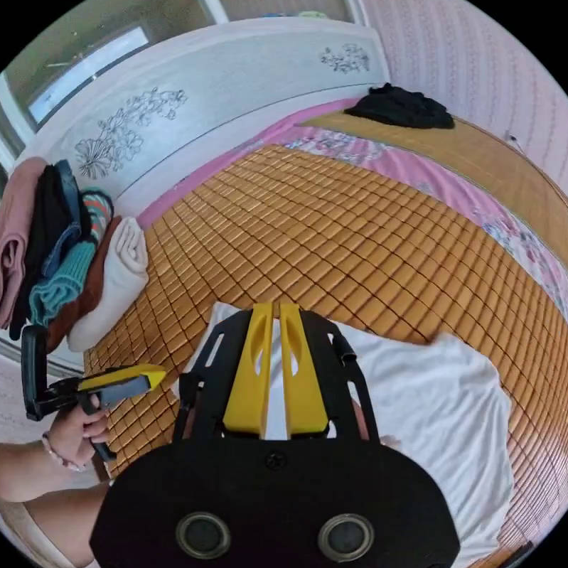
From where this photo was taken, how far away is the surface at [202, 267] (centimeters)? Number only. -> 34.0
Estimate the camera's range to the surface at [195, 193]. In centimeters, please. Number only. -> 50.5
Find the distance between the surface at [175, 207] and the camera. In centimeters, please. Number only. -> 49.1
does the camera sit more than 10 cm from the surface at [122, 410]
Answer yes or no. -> Yes
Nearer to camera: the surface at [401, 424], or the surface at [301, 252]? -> surface at [401, 424]
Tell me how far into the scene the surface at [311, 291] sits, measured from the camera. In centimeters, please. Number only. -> 26.5
